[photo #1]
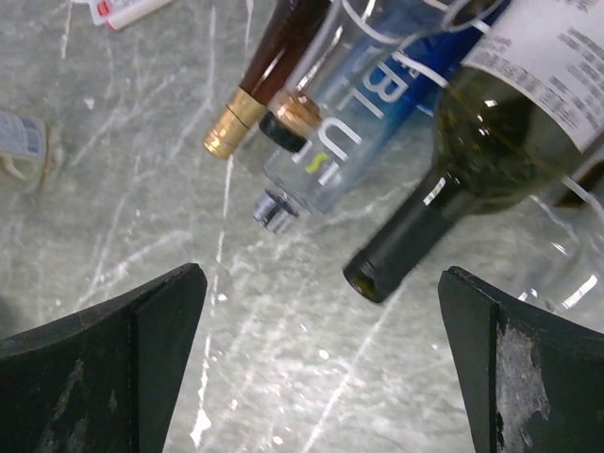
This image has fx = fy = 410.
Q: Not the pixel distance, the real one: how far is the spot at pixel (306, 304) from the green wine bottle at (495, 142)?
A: about 239 millimeters
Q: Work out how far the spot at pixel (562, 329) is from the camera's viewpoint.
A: about 81 millimeters
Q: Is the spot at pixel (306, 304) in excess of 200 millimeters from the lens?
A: yes
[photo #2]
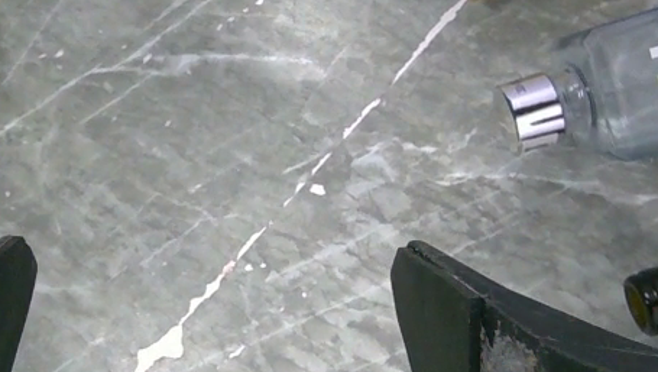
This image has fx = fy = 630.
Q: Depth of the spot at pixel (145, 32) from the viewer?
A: about 403 millimeters
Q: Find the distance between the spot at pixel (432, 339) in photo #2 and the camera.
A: about 124 millimeters
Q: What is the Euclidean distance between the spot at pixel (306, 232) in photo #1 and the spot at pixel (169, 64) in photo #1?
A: about 225 millimeters
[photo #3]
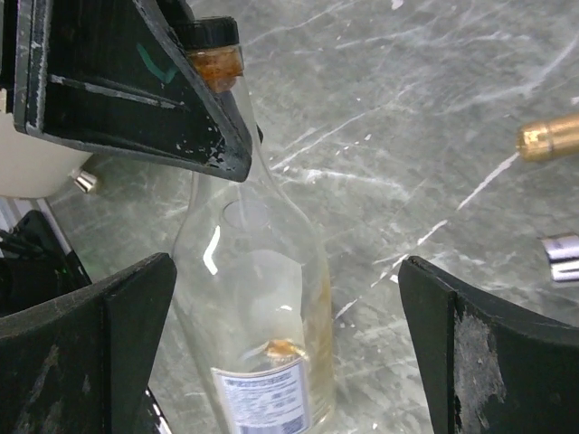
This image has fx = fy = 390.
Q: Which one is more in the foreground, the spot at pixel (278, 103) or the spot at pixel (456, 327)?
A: the spot at pixel (456, 327)
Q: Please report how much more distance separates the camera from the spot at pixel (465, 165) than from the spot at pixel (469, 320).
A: about 232 millimeters
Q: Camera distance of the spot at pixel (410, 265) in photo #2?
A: about 141 millimeters
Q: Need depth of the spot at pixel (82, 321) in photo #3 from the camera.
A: about 90 millimeters
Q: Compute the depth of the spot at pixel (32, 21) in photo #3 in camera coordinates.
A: about 131 millimeters
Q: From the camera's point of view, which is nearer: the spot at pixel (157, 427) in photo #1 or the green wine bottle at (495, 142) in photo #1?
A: the spot at pixel (157, 427) in photo #1
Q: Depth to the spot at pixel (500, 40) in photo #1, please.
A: about 168 millimeters
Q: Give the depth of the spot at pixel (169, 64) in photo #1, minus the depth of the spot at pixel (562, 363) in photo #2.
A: 346 millimeters
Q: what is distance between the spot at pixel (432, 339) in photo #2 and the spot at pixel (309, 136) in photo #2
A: about 258 millimeters
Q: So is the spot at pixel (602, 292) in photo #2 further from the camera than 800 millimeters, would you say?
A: no
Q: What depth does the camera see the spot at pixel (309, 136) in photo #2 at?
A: about 373 millimeters
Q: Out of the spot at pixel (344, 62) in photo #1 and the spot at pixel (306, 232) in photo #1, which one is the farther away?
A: the spot at pixel (306, 232) in photo #1
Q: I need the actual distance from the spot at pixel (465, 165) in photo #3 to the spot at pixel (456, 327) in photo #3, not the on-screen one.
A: about 258 millimeters
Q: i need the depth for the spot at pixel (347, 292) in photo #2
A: about 352 millimeters
